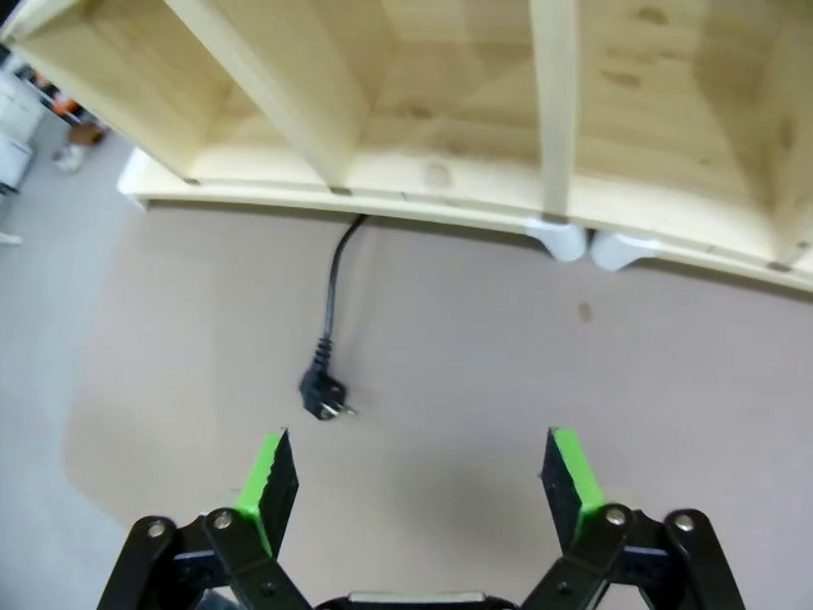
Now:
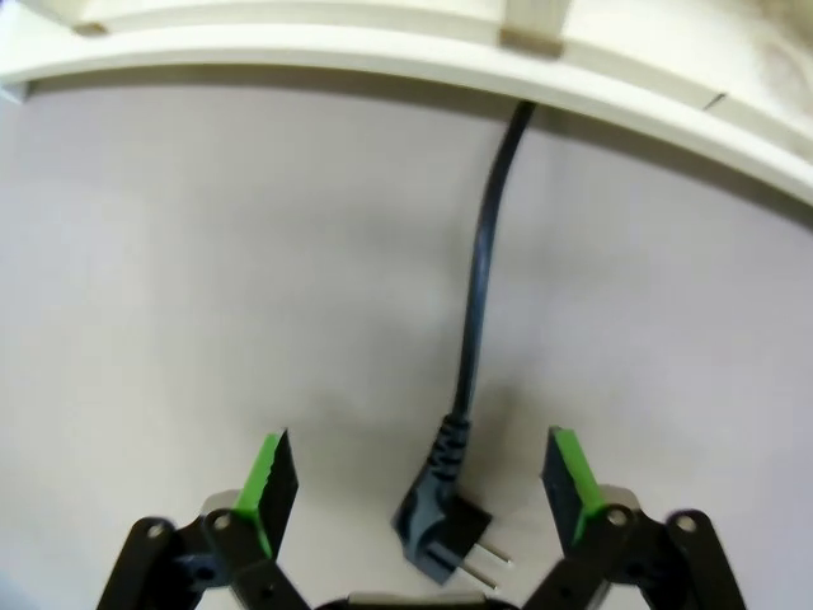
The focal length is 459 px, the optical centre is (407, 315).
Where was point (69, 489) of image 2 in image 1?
[143, 411]
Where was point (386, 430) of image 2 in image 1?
[302, 355]
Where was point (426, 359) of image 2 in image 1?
[320, 323]
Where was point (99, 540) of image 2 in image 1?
[153, 440]
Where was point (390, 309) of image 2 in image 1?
[308, 303]
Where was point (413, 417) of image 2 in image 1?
[313, 349]
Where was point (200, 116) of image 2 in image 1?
[240, 226]
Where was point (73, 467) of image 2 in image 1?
[150, 396]
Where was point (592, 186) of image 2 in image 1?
[393, 246]
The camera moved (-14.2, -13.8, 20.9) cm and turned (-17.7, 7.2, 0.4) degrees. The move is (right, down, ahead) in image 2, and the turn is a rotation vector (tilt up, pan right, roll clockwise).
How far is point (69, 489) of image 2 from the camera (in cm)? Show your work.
Match in image 1: (143, 411)
Lens distortion: too large to triangulate
Depth ~ 22.3 cm
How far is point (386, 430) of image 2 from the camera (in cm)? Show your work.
Match in image 1: (302, 355)
Lens distortion: small
Corrected for the turn = (302, 355) rotated by (17.7, -7.2, -0.4) degrees = (236, 211)
Parallax in y = 211 - 430 = -219 px
Pixels from centre = 211 - 315 = -104 px
Depth = (focal length * move down - pixels from centre * move ahead) / parallax = (459 * (-13.8) - (-104) * 20.9) / (-219) = (-6334.2 - (-2173.6)) / (-219) = -4160.6 / (-219) = 19.0 cm
